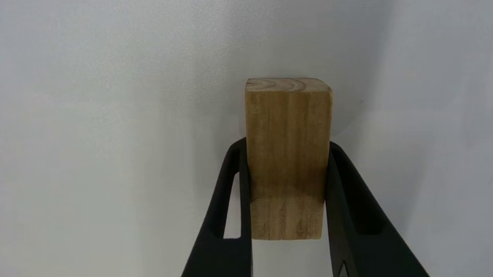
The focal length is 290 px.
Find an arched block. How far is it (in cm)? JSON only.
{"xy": [287, 157], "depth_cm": 9.7}
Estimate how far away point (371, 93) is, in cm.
11.7
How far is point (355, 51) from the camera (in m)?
0.110
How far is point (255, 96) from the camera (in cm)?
8.9
